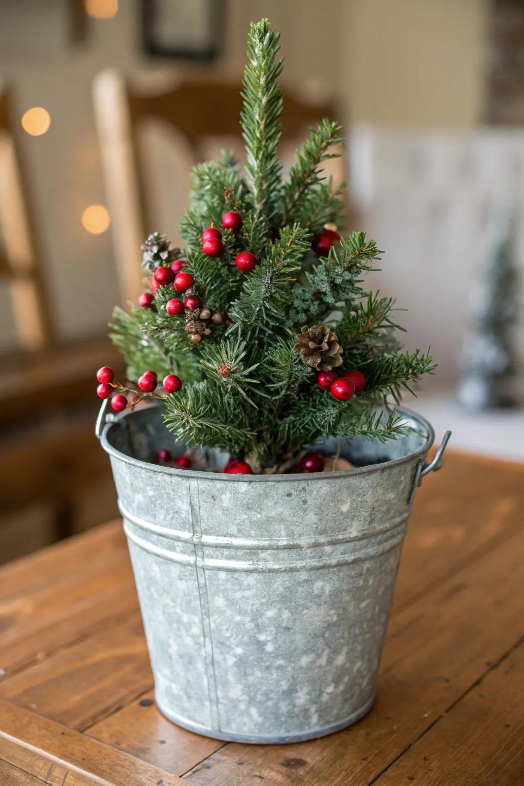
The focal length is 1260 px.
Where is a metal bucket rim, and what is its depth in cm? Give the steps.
Pixel: (277, 476)
Opposite edges: (109, 454), (430, 447)
Apparent size = sqrt((430 - 109)**2 + (454 - 447)**2) = 321 px
Real size ~ 20.5 cm
Distance = focal length * real size / apparent size = 1260 * 20.5 / 321 = 80.5 cm
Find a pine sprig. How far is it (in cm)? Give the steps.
Pixel: (268, 299)
Opposite edges: (253, 26), (278, 463)
Apparent size = sqrt((278 - 253)**2 + (463 - 26)**2) = 438 px
Real size ~ 29.4 cm
Distance = focal length * real size / apparent size = 1260 * 29.4 / 438 = 84.6 cm
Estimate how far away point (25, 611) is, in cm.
106.6
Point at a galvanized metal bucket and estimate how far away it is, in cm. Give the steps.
Pixel: (265, 579)
Opposite edges: (250, 477), (286, 741)
Apparent size = sqrt((286 - 250)**2 + (741 - 477)**2) = 266 px
Real size ~ 17.8 cm
Distance = focal length * real size / apparent size = 1260 * 17.8 / 266 = 84.3 cm
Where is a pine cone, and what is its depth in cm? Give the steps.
Pixel: (319, 347)
Opposite edges: (302, 328), (336, 366)
Apparent size = sqrt((336 - 302)**2 + (366 - 328)**2) = 51 px
Real size ~ 3.3 cm
Distance = focal length * real size / apparent size = 1260 * 3.3 / 51 = 81.5 cm
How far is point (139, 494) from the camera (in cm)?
83.8
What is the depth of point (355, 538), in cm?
82.1
